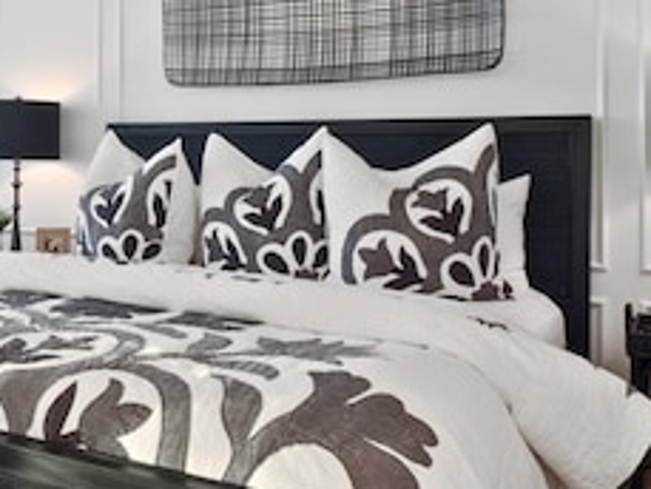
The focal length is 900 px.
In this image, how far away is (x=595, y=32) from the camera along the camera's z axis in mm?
3389

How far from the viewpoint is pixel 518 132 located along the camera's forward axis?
11.2 ft

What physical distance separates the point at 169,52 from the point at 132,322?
2.11 m

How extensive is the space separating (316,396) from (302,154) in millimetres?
1782

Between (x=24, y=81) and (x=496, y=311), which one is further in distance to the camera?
(x=24, y=81)

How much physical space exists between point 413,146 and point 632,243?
803mm

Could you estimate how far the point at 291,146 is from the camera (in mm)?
3732

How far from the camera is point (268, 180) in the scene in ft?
11.5

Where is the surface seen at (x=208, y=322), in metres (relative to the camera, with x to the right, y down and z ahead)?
(-0.30, 0.20, 2.31)

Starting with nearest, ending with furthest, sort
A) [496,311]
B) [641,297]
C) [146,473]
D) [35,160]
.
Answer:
1. [146,473]
2. [496,311]
3. [641,297]
4. [35,160]

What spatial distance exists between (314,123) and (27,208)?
64.7 inches

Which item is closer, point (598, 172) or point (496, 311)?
point (496, 311)

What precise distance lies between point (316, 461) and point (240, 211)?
72.4 inches

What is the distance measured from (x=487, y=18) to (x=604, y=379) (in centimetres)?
156

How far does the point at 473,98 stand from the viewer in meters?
3.57

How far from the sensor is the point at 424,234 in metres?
3.05

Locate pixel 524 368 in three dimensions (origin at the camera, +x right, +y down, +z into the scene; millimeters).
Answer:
(437, 275, 2256)

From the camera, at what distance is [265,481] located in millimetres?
1568

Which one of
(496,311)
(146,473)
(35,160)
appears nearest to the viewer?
(146,473)

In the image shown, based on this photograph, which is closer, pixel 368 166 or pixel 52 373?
pixel 52 373

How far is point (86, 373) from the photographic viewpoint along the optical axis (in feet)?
5.92

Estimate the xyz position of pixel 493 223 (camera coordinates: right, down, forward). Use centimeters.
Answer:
(53, -8, 315)

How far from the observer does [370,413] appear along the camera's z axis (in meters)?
1.66
